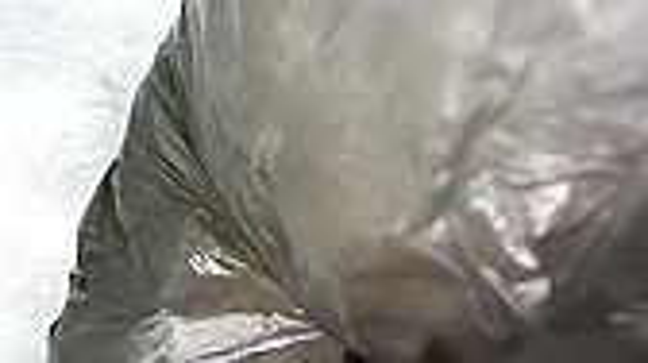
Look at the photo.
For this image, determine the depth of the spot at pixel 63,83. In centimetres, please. Approximately 39.8 centimetres.
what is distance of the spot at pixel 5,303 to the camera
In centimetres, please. Approximately 42.3 centimetres.
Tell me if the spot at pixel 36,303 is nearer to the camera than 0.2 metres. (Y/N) N
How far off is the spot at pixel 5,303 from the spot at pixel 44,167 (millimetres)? Around 176 millimetres, point to point.
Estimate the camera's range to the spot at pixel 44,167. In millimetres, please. The spot at pixel 44,167 sits about 404 millimetres away.
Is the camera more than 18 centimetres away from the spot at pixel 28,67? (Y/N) Y
